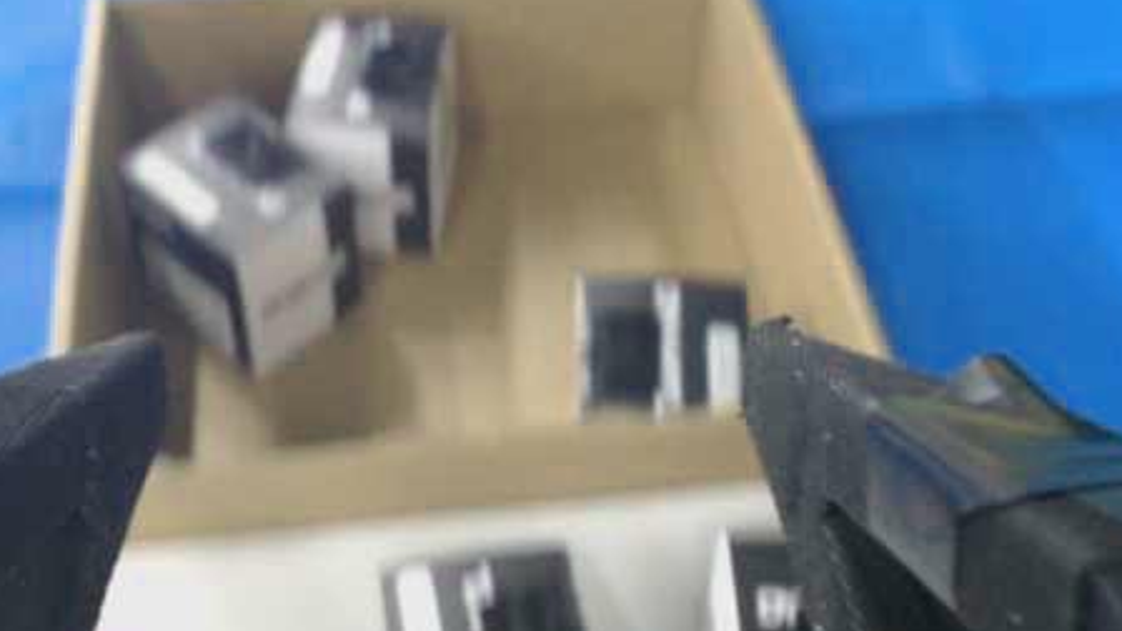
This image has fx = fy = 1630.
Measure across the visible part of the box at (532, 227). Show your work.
Real span ≈ 21.6 cm
Edge pixels: (59, 272), (829, 200)
Span in the image = √((829 - 59)² + (272 - 200)²) = 773 px
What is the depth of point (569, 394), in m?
0.504
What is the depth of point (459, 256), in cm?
54.7
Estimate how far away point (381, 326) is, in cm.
52.6
